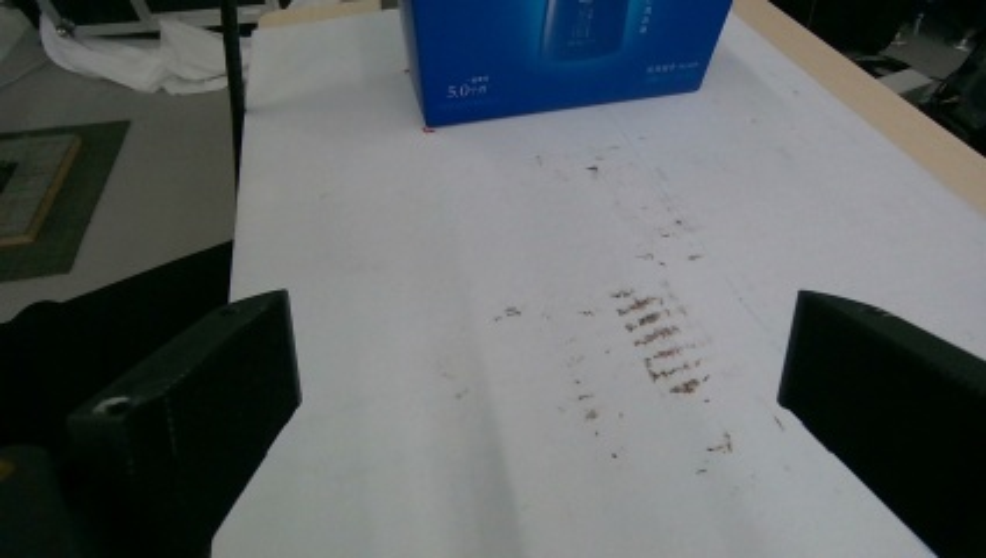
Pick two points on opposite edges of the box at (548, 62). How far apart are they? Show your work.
True size: about 24.8 cm
Edges: (410, 62), (708, 62)
Apparent size = 708 - 410 = 298 px
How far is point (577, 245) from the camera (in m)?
0.333
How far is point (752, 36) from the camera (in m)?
0.511
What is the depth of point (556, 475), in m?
0.242
